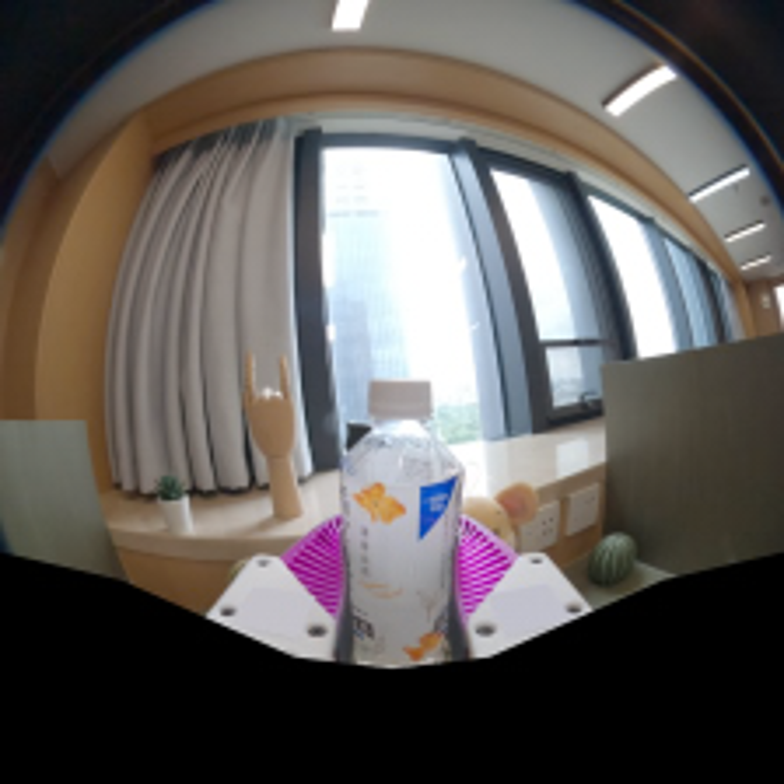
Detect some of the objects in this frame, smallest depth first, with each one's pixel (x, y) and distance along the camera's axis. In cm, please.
- green striped watermelon: [614, 558]; 34.9 cm
- small potted plant: [173, 498]; 37.1 cm
- plush toy: [516, 505]; 37.2 cm
- wooden hand model: [271, 414]; 48.0 cm
- gray curtain: [204, 281]; 65.8 cm

